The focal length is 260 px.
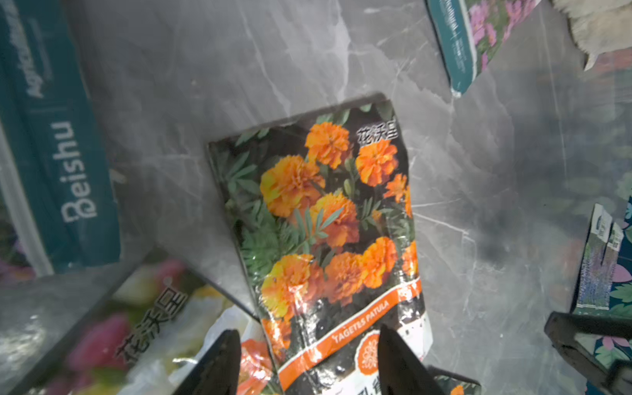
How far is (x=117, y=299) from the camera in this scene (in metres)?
0.095

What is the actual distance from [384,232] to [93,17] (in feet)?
0.505

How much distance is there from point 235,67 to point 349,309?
0.128 metres

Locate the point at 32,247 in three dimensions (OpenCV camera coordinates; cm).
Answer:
(-8.5, 1.4, 7.7)

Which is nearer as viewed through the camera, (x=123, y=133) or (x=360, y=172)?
(x=123, y=133)

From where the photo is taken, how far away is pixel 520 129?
0.248 metres

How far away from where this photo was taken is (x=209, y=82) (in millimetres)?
103

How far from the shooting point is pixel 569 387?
1.471ft

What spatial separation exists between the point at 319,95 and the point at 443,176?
0.381 ft

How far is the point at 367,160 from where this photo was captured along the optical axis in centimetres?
14.6

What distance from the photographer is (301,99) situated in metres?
0.125

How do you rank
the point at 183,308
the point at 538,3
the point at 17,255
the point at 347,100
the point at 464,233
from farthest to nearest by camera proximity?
the point at 538,3, the point at 464,233, the point at 347,100, the point at 183,308, the point at 17,255

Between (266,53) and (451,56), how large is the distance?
13.0cm

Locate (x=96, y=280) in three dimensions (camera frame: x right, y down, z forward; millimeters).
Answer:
(-77, 27, 91)

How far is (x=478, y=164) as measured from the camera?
21.5cm

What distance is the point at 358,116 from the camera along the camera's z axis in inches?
5.42

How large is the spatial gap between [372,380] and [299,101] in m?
0.161

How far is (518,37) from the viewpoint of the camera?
226mm

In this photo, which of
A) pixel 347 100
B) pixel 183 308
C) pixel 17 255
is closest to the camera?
pixel 17 255

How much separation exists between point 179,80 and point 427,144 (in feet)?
0.496

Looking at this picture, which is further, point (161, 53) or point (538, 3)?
point (538, 3)

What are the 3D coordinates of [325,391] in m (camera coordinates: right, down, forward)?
(0.005, 0.101, 0.145)

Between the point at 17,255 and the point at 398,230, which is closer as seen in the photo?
the point at 17,255
